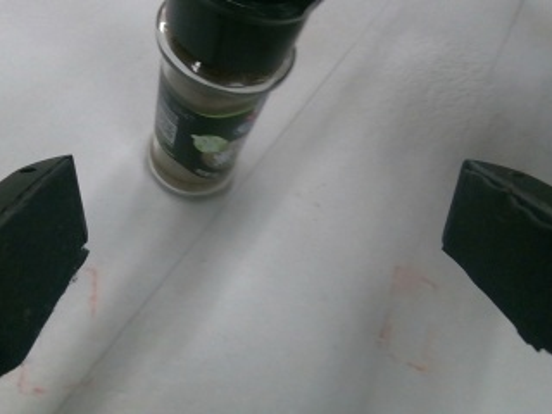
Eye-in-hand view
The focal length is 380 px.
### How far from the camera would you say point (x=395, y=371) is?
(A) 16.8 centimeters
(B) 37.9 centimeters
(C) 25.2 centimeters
(A)

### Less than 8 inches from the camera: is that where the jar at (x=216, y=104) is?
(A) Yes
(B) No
(A)

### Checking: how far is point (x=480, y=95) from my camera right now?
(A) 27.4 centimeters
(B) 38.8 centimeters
(A)

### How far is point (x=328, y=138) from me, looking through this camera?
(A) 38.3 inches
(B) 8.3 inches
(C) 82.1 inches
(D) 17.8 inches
(B)

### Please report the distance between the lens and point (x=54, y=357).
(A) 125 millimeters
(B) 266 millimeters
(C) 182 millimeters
(A)

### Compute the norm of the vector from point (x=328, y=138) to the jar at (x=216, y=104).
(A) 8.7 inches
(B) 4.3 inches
(B)

